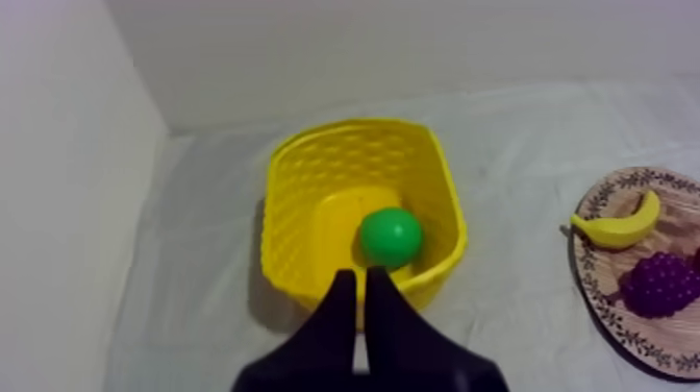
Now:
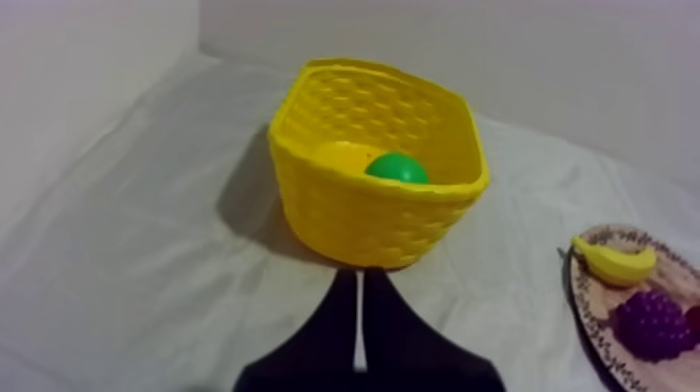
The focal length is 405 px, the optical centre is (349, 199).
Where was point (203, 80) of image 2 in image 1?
[186, 168]
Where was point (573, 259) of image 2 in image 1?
[575, 236]
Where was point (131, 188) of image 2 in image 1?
[174, 319]
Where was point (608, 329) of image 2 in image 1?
[619, 302]
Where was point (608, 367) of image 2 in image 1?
[622, 342]
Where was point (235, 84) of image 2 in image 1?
[217, 161]
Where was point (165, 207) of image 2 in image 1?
[209, 329]
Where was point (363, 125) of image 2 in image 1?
[344, 173]
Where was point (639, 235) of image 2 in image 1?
[640, 175]
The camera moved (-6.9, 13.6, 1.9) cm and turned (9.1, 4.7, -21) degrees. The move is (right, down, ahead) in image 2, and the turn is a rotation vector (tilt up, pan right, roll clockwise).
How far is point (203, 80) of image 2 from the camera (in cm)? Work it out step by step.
Match in image 1: (186, 168)
Lens distortion: too large to triangulate
Depth ~ 60.6 cm
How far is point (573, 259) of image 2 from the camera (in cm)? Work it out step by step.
Match in image 1: (575, 236)
Lens distortion: too large to triangulate
Depth ~ 42.0 cm
